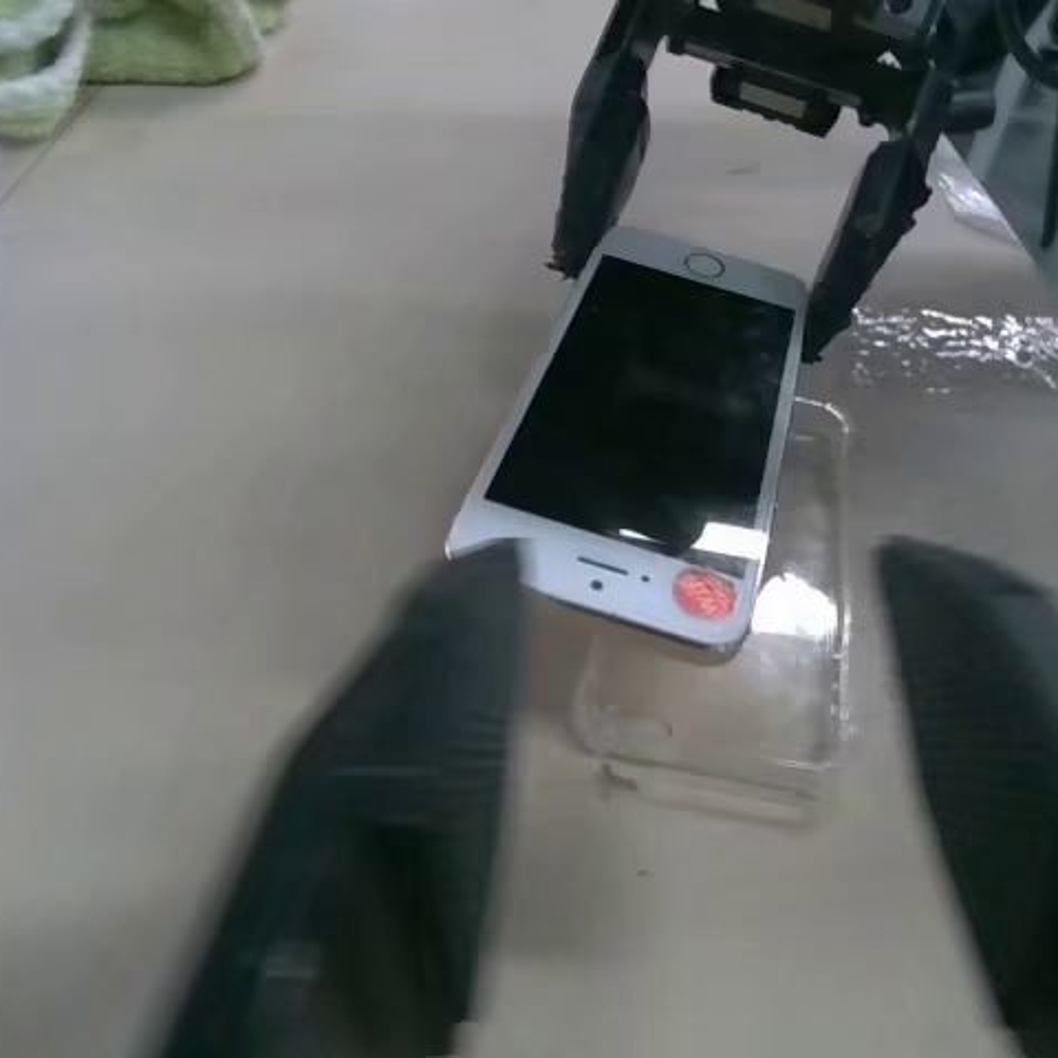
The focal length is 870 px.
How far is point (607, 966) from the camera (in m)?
0.149
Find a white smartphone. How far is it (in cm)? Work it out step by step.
Pixel: (631, 468)
Opposite edges: (523, 390), (777, 470)
Size in the image = √((777 - 523)² + (470 - 390)²) = 266 px
Physical size ≈ 5.8 cm
Distance = focal length · physical size / size in the image = 870 · 5.8 / 266 = 19.0 cm
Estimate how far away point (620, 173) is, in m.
0.224
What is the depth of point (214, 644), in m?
0.182
